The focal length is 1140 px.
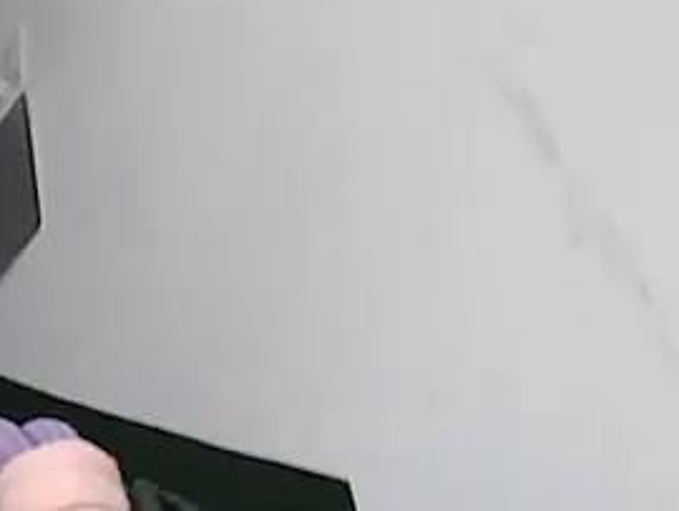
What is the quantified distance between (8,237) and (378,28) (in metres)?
0.512

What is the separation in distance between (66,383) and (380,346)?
37.2cm

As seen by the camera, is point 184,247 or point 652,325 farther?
point 184,247

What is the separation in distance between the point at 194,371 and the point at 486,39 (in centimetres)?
31.6

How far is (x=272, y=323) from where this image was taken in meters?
0.793

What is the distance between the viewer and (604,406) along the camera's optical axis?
586 millimetres

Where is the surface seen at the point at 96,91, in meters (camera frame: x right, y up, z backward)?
(-0.234, 0.160, -1.099)

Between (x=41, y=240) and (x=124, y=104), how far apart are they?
16.4 cm

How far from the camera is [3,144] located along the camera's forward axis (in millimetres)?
1196

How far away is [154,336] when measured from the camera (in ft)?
2.940

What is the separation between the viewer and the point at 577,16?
0.663 m

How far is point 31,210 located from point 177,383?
1.143 ft

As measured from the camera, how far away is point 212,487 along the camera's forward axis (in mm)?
621

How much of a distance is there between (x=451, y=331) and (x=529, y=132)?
0.388 ft

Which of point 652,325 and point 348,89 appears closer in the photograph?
point 652,325

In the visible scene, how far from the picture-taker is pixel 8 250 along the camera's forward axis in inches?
44.41

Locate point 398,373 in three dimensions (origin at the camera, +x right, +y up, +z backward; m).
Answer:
(0.035, -0.071, -0.694)

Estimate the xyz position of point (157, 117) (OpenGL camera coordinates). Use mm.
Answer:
(-158, 122, -992)

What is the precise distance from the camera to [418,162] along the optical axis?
28.70 inches

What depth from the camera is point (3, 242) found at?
1.141m

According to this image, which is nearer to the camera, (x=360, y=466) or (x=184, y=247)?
(x=360, y=466)
